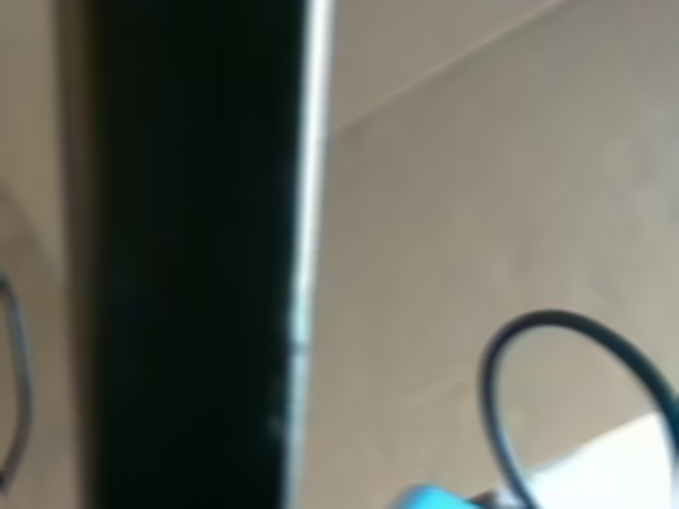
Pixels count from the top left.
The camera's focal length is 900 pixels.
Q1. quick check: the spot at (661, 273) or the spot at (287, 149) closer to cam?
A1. It looks like the spot at (287, 149) is nearer.

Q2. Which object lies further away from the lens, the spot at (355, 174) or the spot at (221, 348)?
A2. Looks like the spot at (355, 174).

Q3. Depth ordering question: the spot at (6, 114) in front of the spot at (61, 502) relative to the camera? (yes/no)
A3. No

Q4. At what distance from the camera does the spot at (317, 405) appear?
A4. Maybe 0.964 m.

